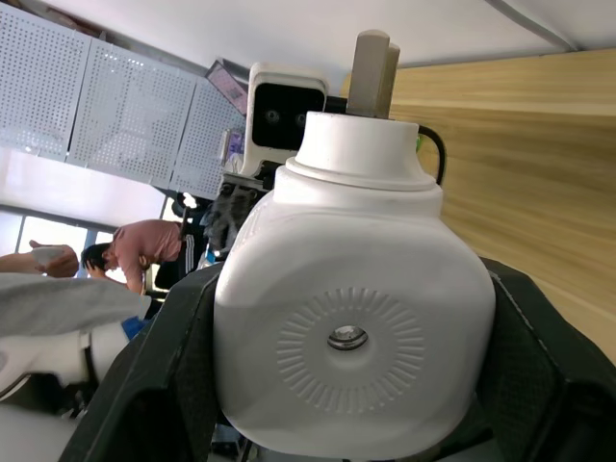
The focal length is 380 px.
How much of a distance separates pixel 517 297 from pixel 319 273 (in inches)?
1.54

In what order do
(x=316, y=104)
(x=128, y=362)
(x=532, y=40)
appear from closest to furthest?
1. (x=128, y=362)
2. (x=316, y=104)
3. (x=532, y=40)

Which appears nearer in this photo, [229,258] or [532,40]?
[229,258]

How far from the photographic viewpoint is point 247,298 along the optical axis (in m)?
0.071

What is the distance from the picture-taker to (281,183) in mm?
84

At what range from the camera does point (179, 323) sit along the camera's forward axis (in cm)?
6.9

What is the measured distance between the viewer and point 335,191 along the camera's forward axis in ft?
0.241

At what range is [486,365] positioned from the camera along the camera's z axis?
0.263ft

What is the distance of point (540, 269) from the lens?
0.341 m

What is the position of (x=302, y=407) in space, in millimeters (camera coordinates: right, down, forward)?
(-1, 38, 80)

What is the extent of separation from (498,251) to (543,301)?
34.7 centimetres

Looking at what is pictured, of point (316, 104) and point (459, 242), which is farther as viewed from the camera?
point (316, 104)

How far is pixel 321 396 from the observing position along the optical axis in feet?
0.261

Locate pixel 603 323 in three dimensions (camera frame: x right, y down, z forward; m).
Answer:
(0.229, 0.074, 0.288)

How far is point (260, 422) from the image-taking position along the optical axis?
81 millimetres

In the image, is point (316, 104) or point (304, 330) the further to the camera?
point (316, 104)

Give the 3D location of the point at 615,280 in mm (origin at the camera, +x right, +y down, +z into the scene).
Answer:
(238, 41, 288)

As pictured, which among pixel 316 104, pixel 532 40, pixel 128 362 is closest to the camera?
pixel 128 362

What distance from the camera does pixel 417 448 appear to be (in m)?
0.083

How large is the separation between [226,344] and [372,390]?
0.032 metres

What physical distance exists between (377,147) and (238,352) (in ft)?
0.160

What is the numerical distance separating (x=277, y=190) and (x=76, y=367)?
1.024 ft

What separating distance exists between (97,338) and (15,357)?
0.194ft
